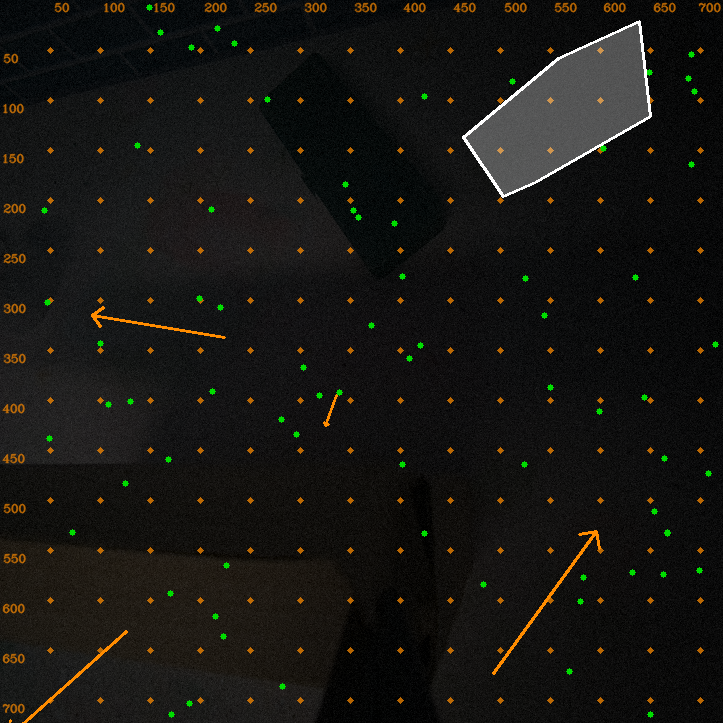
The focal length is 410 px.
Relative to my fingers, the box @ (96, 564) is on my left.
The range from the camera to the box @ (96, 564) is 3.8 inches.
